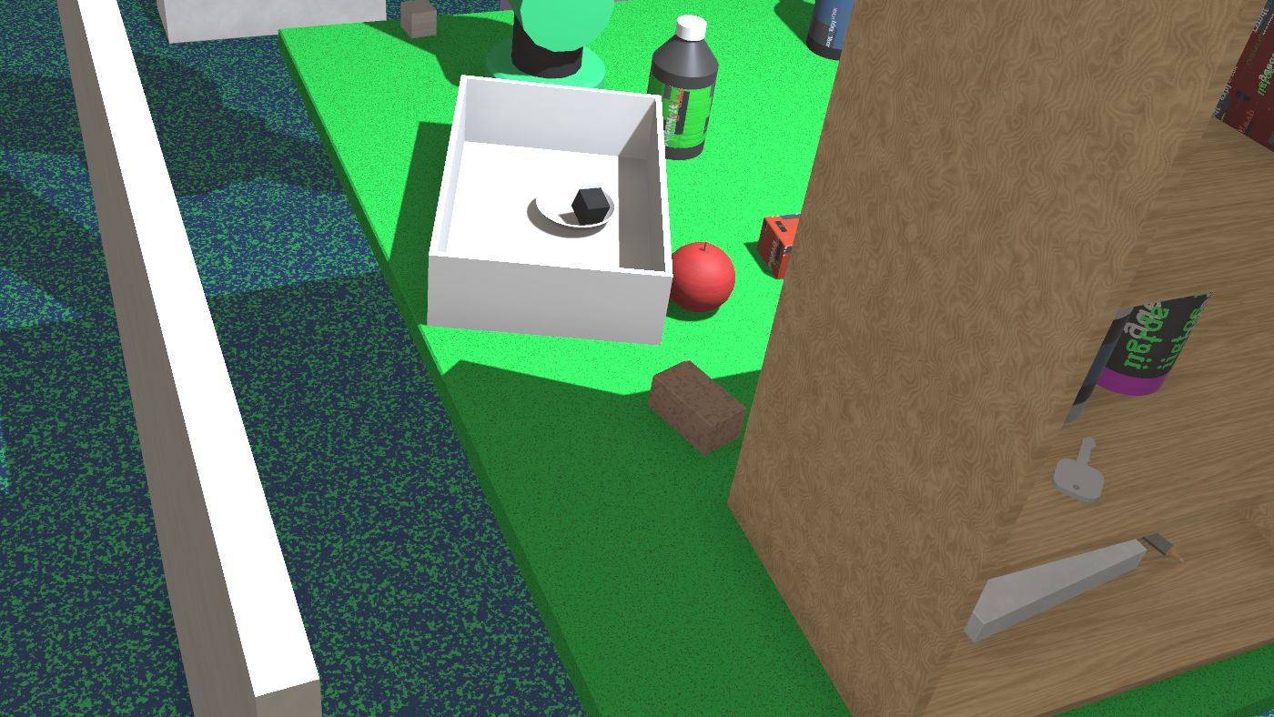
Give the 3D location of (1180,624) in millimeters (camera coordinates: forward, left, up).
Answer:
(909, -393, -192)

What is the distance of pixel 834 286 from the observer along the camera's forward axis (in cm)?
75.8

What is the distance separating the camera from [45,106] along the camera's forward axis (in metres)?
2.940

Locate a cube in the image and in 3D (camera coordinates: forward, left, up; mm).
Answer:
(419, 18), at (1432, 248, 387)

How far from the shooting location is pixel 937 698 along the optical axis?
2.735 ft

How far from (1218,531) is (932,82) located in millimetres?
540

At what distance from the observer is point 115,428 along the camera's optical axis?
2.208 m

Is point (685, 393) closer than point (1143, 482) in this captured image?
No

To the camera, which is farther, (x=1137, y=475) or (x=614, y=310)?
(x=614, y=310)

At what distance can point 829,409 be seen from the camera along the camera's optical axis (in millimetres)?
788

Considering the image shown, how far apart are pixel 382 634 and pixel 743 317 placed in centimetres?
106.6

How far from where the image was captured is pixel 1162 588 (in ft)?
3.062

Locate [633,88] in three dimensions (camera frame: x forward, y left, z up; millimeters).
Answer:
(1420, 4, 305)

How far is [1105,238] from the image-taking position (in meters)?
0.543

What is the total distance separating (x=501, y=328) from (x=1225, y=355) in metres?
0.559

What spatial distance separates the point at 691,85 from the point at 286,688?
958mm

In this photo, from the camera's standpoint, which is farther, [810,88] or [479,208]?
[810,88]

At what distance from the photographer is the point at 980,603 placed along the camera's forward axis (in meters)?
0.870
